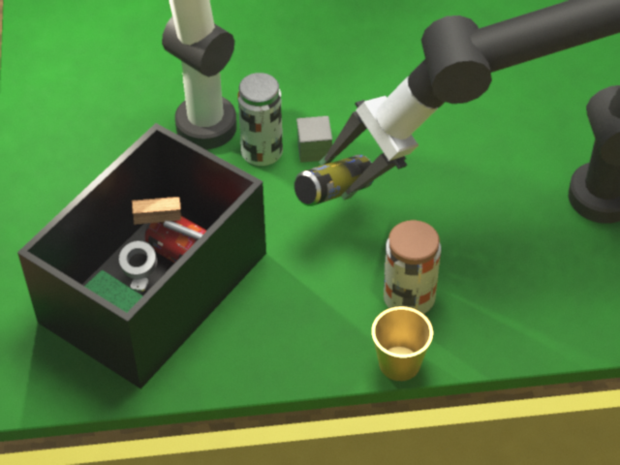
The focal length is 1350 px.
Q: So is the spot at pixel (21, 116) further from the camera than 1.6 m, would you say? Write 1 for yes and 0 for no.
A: 1
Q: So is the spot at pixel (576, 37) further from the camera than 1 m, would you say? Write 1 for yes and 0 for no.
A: 1
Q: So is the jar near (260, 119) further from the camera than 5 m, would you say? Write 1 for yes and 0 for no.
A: 0
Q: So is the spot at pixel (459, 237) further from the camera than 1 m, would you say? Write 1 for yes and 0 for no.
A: 1
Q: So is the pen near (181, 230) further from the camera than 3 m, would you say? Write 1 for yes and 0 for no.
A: 0
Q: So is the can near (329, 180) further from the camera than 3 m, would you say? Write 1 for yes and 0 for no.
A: 0
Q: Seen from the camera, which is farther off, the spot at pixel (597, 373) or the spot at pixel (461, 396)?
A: the spot at pixel (461, 396)
